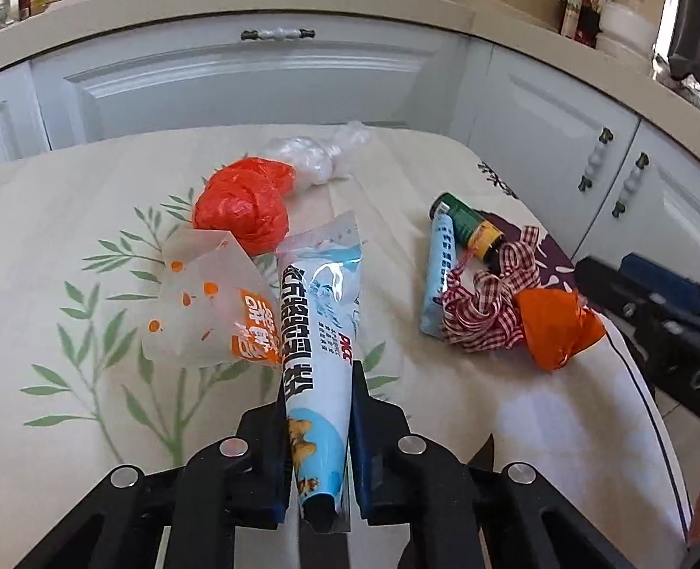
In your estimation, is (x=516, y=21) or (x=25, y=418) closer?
(x=25, y=418)

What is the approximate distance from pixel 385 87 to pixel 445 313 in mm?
594

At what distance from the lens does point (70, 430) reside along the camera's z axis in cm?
10.8

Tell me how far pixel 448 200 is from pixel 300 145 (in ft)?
0.352

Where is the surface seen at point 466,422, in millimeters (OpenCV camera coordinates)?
(52, 60, 144)

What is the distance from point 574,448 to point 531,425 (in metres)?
0.029

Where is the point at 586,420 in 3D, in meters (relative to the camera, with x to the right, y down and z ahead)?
(0.125, 0.070, 0.148)

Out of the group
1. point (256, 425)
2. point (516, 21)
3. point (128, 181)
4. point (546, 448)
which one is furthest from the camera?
point (516, 21)

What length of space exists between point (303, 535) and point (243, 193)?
5.80 inches

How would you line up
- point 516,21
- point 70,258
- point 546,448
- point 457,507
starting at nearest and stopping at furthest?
point 457,507 → point 546,448 → point 70,258 → point 516,21

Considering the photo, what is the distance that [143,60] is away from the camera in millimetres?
385

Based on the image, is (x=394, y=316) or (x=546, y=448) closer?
(x=546, y=448)

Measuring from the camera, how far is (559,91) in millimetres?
474

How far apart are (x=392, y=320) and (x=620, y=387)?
0.490ft

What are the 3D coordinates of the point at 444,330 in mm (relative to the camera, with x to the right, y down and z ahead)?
(45, 21, 163)

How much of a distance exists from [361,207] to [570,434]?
0.193m

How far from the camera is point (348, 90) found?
583mm

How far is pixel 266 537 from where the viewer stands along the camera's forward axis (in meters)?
0.101

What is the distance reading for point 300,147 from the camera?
9.16 inches

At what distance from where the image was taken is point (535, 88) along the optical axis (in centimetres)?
51.8

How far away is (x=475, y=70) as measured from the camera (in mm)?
618

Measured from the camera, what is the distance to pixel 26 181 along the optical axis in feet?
0.773

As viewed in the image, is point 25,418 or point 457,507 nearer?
point 457,507
